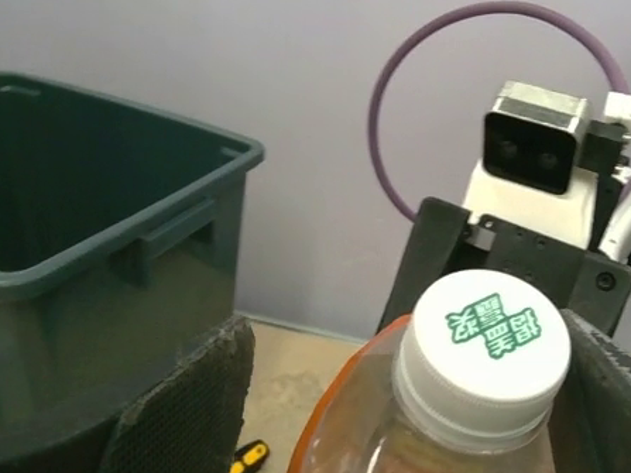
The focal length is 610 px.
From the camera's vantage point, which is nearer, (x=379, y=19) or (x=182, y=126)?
(x=182, y=126)

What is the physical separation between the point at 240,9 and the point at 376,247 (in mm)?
347

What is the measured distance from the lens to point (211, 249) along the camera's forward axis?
544 mm

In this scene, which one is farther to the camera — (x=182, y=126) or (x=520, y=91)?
(x=182, y=126)

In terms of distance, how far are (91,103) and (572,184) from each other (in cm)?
52.4

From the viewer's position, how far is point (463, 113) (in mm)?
711

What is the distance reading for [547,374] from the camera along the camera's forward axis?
0.346 feet

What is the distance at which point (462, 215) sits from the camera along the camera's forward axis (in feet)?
0.815

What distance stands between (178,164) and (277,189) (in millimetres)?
239

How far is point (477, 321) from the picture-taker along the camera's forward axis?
115mm

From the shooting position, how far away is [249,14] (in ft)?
2.432

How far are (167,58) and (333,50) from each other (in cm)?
21.8

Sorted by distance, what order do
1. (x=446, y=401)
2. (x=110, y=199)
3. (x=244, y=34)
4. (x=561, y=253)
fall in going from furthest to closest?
(x=244, y=34)
(x=110, y=199)
(x=561, y=253)
(x=446, y=401)

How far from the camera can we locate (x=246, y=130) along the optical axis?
818mm

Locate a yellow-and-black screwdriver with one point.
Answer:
[247,455]

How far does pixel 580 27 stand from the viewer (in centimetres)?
58.9

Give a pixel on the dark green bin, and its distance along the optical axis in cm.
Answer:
[10, 232], 73.8 cm

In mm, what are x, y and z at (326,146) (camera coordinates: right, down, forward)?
(17, -116, 792)

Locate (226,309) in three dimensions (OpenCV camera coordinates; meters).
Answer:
(-0.083, 0.071, 0.622)
